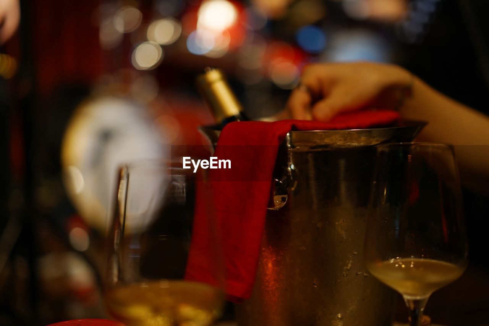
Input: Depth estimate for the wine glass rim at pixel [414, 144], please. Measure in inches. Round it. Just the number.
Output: 25
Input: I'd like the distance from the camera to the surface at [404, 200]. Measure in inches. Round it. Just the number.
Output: 25
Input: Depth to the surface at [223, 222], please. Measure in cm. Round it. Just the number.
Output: 68
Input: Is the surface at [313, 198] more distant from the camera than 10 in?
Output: Yes.
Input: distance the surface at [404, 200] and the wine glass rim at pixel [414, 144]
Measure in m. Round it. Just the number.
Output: 0.05
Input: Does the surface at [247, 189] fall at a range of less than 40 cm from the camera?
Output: No.
